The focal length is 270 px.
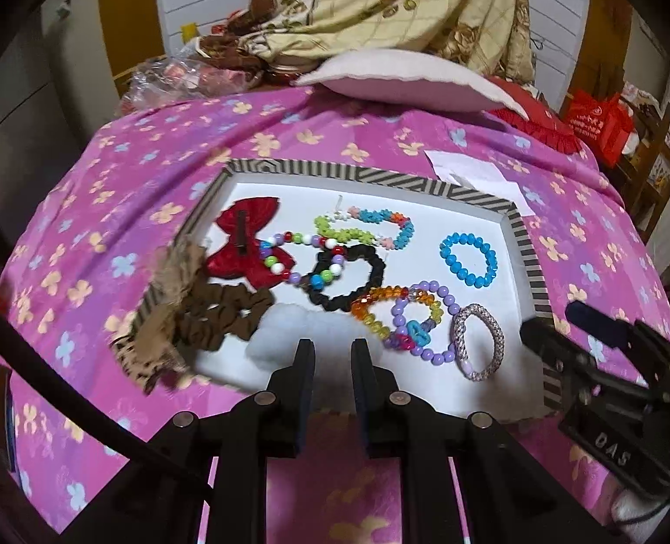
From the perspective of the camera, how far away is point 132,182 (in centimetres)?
32.4

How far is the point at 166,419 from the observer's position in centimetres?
15.4

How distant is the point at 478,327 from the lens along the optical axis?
20.2cm

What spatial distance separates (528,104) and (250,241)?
0.730 metres

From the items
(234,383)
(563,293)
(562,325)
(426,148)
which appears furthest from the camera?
(426,148)

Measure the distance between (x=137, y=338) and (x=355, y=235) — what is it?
198mm

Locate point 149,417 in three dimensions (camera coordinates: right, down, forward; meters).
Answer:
(-0.148, 0.115, 0.152)

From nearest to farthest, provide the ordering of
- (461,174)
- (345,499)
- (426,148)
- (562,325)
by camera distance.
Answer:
(345,499) → (562,325) → (461,174) → (426,148)

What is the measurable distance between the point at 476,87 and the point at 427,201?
28.9 centimetres

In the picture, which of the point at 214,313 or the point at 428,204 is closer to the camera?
the point at 214,313

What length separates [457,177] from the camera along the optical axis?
0.297 metres

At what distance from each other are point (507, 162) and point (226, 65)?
29.63 inches

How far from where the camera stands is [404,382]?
0.178 metres

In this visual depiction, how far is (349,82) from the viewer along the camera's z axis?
0.343 meters

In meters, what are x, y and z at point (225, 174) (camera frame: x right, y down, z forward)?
(-0.122, -0.109, 0.268)

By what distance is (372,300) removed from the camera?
0.199 m

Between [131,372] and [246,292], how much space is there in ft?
0.351

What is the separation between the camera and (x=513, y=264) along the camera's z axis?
237mm

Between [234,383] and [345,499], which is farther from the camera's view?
[234,383]

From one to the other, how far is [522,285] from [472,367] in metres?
0.103

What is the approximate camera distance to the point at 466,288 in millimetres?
224

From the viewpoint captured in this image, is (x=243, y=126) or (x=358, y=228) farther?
(x=243, y=126)

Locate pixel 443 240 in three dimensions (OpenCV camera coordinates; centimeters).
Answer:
(10.5, -3.1, 24.5)
